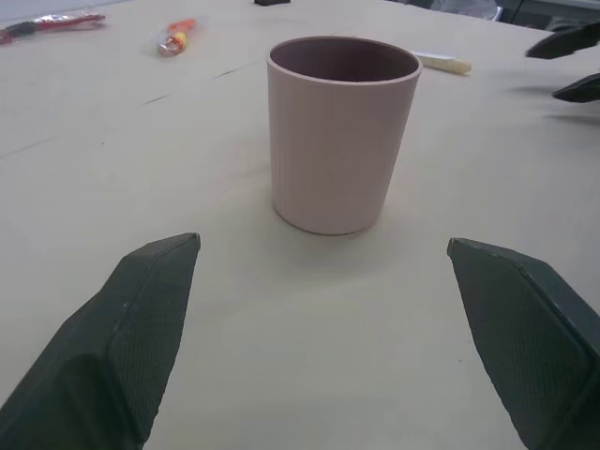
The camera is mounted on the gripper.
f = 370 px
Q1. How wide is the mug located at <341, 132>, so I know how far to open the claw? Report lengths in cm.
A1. About 6.9 centimeters across.

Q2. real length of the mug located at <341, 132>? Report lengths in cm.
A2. My estimate is 11.1 centimeters.

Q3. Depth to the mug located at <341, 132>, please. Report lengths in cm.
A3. Its depth is about 17.3 centimeters.

